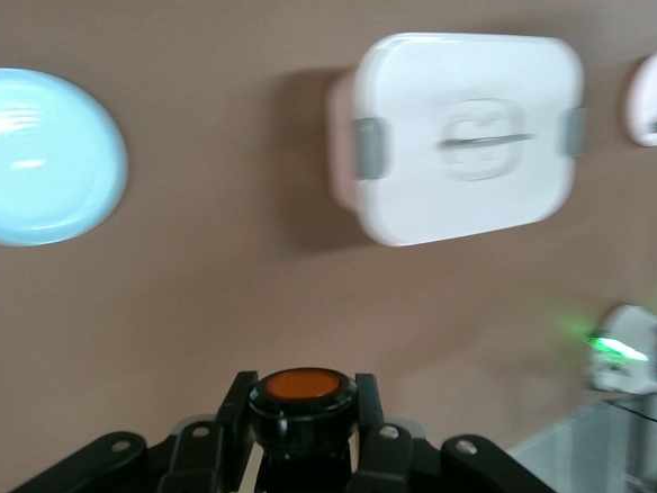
In camera coordinates, the orange switch at (x=303, y=393) has a depth of fourteen centimetres.
In camera coordinates, the spot at pixel (x=242, y=302) has a depth of sixty-two centimetres.
In camera coordinates, the spot at pixel (x=469, y=28) has a depth of sixty-six centimetres.
In camera coordinates, the spot at pixel (x=308, y=39) has a depth of fifty-seven centimetres.
In camera coordinates, the spot at pixel (x=599, y=87) has a depth of eighty centimetres.
